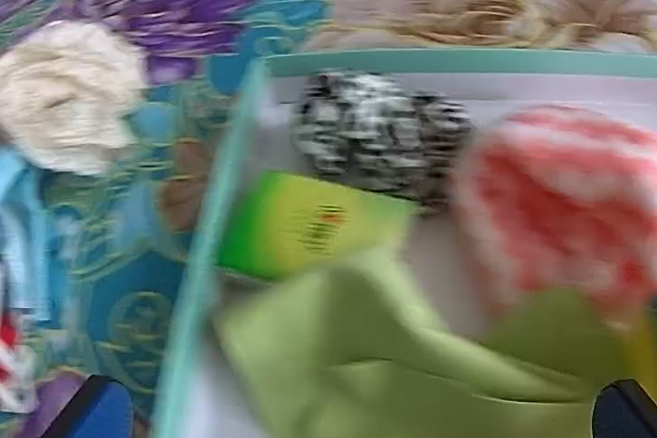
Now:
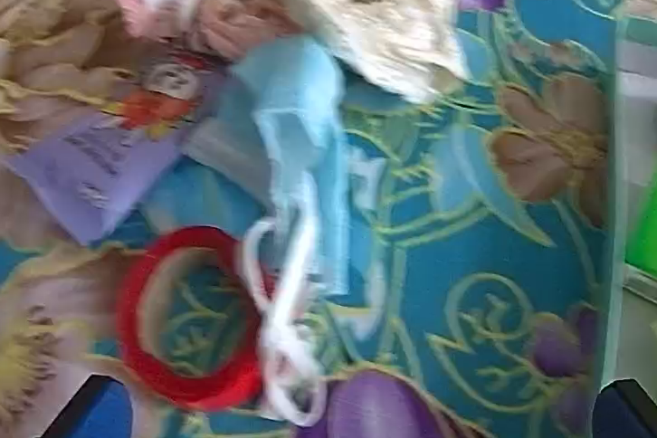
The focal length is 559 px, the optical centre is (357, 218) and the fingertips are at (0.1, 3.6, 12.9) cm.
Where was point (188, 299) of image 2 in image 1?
out of view
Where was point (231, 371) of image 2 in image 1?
out of view
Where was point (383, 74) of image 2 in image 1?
[51, 161]
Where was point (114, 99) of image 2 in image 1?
out of view
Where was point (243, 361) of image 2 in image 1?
out of view
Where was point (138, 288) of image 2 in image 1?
out of view
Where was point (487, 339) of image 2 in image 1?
[137, 341]
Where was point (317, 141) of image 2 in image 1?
out of view
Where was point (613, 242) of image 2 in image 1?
[198, 252]
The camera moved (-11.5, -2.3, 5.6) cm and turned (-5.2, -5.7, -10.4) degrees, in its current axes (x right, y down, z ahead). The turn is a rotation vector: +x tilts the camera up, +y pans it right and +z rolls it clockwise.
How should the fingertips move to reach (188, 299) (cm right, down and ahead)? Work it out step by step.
In image 1: out of view, so can't triangulate
Depth ≈ 18.2 cm
Right of the camera ≈ -5.7 cm
Down from the camera ≈ 2.8 cm
From the fingertips = (right, down, depth) - fingertips = (-5.7, 2.8, 18.2) - (0.1, 3.6, 12.9) = (-5.8, -0.8, 5.3) cm
Between the fingers? no
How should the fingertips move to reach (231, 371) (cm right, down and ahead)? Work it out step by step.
In image 1: out of view, so can't triangulate
Depth ≈ 15.1 cm
Right of the camera ≈ -3.6 cm
Down from the camera ≈ 4.3 cm
From the fingertips = (right, down, depth) - fingertips = (-3.6, 4.3, 15.1) - (0.1, 3.6, 12.9) = (-3.7, 0.7, 2.2) cm
Between the fingers? no
